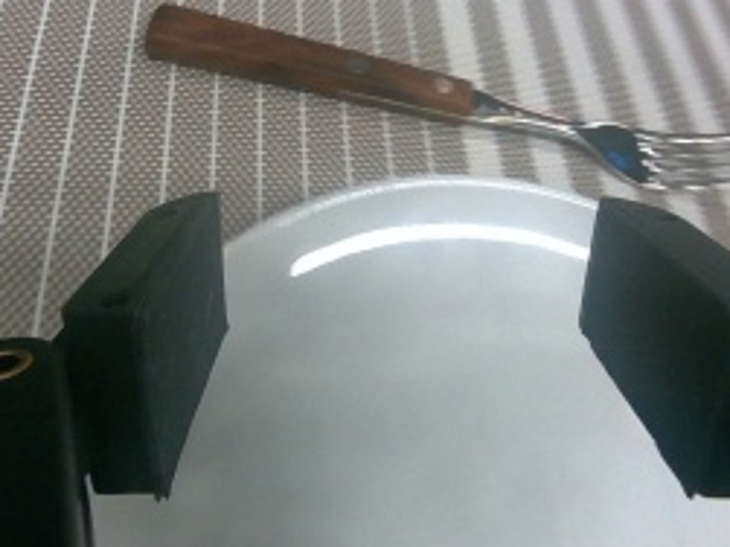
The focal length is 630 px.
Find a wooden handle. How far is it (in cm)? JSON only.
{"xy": [210, 42], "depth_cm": 18.2}
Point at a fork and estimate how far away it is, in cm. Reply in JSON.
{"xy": [664, 161], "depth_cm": 20.9}
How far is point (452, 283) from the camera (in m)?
0.165
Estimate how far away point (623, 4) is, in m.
0.247
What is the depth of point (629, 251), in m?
0.091
